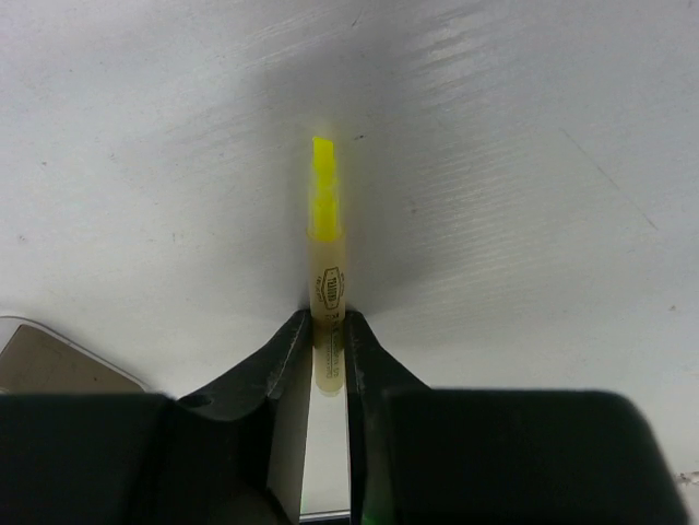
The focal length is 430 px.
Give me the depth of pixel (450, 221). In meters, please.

0.118 m

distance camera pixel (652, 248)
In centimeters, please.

12.6 cm

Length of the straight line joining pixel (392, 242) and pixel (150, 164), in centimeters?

6.7 cm

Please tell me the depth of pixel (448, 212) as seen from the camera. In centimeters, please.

11.6 cm

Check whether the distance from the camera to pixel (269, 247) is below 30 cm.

yes

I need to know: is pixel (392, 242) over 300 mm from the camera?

no

